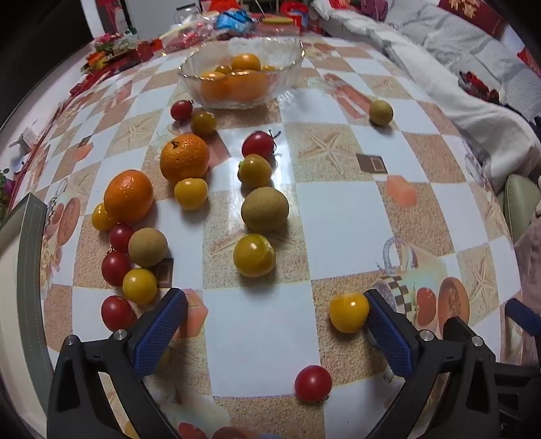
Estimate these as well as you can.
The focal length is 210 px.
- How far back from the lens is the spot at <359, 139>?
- 16 cm
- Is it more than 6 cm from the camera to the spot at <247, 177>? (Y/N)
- Y
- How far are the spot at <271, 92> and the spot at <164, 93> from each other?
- 16 cm
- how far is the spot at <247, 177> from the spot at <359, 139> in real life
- 11 cm
